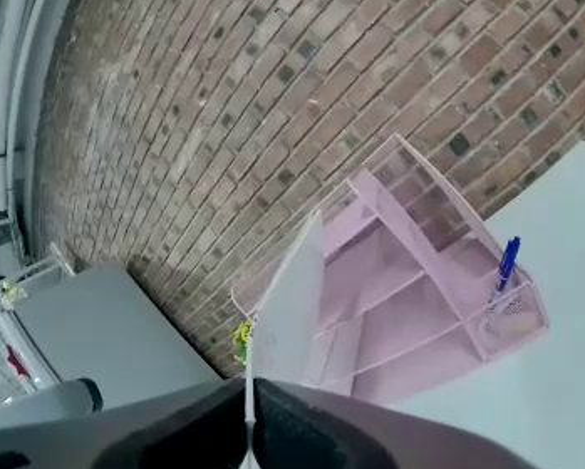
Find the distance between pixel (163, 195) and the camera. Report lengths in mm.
The depth is 836 mm.
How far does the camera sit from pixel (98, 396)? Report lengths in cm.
The depth is 9.8 cm.
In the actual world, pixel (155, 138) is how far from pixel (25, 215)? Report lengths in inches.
Just about 71.8 in.
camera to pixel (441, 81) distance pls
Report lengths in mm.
Its depth is about 491 mm.
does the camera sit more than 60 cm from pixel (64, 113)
yes
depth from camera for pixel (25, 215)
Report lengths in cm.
Estimated at 140.9 cm.
